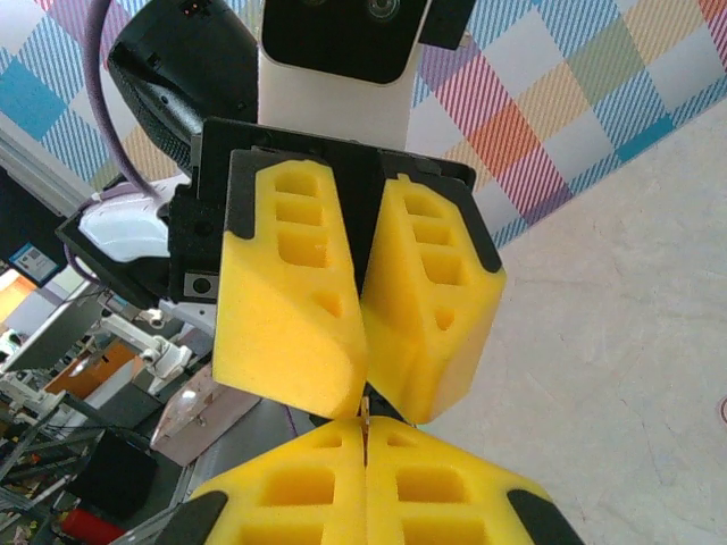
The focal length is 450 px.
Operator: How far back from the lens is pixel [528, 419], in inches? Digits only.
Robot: 18.5
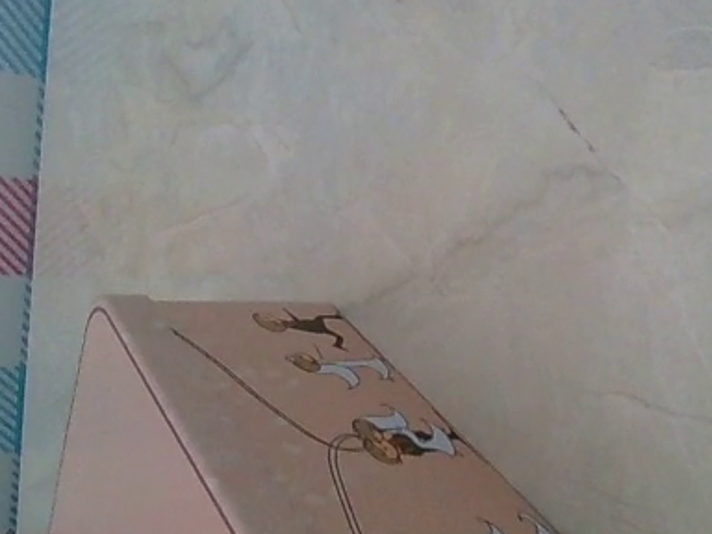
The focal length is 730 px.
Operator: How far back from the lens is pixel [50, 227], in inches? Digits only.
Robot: 23.0
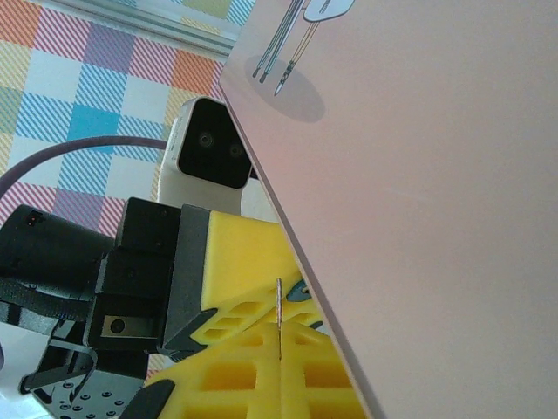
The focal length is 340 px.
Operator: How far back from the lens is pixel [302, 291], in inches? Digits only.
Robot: 4.4
